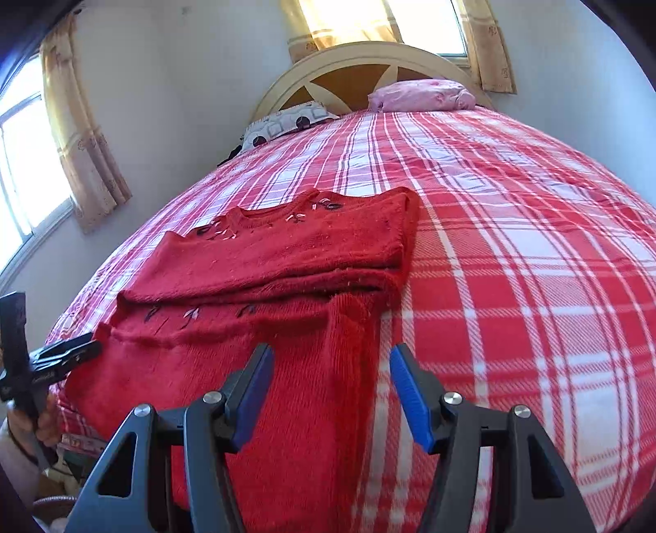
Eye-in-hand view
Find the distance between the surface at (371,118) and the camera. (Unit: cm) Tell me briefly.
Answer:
The surface at (371,118) appears at a camera distance of 98.4cm.
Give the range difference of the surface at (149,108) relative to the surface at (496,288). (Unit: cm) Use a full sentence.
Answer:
The distance from the camera to the surface at (149,108) exceeds that to the surface at (496,288) by 106.8cm.
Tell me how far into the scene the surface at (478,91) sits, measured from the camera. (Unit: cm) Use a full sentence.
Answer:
From where the picture was taken, the surface at (478,91) is about 107.9cm away.
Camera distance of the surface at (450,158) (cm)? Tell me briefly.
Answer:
The depth at the surface at (450,158) is 38.5cm.
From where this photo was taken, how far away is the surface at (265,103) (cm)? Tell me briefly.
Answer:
From the lens, the surface at (265,103) is about 151.4cm away.
